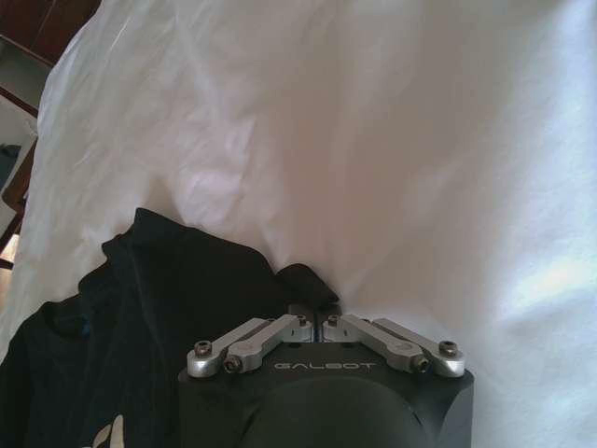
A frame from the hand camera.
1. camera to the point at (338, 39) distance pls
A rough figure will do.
around 28 cm
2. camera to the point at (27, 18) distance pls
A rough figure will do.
around 227 cm
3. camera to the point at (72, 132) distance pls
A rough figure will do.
around 75 cm
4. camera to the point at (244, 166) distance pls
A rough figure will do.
around 32 cm
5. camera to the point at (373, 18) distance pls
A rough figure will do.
around 26 cm
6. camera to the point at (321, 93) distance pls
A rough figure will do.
around 27 cm
